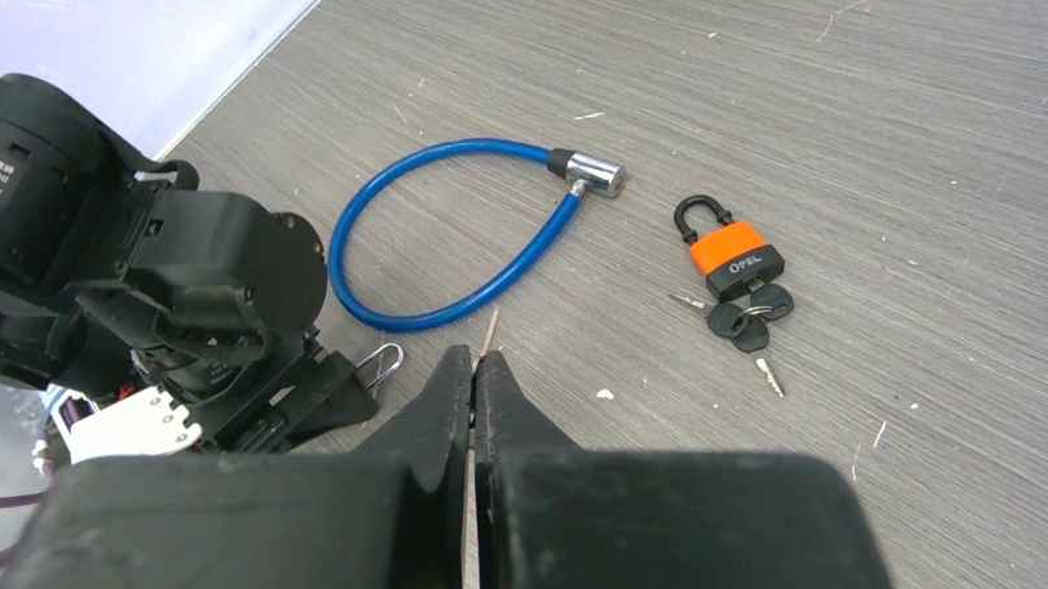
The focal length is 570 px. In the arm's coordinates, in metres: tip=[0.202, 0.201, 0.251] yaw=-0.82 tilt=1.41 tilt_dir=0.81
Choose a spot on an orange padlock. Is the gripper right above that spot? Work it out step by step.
Orange padlock: pixel (727, 253)
Spot straight below the gripper: (605, 507)
Gap right in the picture ≈ 0.098 m
Gap up in the picture ≈ 0.146 m
Picture right, in the arm's axes = (cos(yaw), sin(yaw)) = (cos(-0.82), sin(-0.82)) = (0.682, -0.731)
Picture up, in the arm's axes = (-sin(yaw), cos(yaw)) = (0.731, 0.682)
Move = gap right × picture right + gap up × picture up = 0.098 × (0.682, -0.731) + 0.146 × (0.731, 0.682) = (0.174, 0.028) m
Goal = tip + move = (0.202, 0.201) + (0.174, 0.028) = (0.376, 0.229) m
Distance to move = √(0.174² + 0.028²) = 0.176 m
Lined up (within 0.02 m)? 0.176 ≥ 0.02, so no
